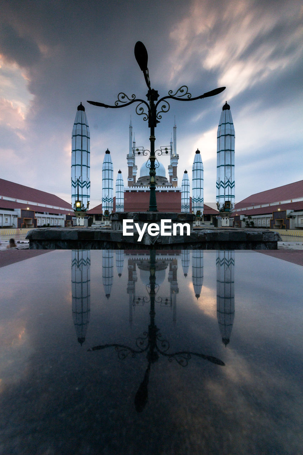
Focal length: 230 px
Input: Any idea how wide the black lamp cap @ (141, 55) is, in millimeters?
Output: 251 mm wide.
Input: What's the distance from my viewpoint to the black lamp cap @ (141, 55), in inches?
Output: That's 175.9 in.
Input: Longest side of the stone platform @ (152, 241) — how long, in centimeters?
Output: Around 542.8 cm, longest side.
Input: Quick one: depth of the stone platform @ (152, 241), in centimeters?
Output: 459.4 cm or so.
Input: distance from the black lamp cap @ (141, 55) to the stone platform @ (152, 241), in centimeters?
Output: My estimate is 363.1 cm.
